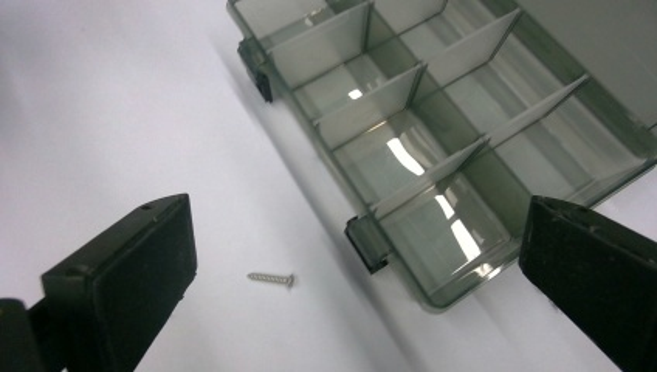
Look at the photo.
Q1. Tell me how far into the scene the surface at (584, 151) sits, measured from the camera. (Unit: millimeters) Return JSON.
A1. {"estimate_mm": 193}

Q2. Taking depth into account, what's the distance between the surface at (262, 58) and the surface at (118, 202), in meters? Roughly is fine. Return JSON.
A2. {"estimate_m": 0.12}

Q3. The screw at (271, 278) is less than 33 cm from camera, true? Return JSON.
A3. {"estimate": true}

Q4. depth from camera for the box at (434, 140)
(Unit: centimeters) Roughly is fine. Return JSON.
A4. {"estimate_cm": 20}

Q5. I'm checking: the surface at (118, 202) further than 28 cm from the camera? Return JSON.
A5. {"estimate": false}

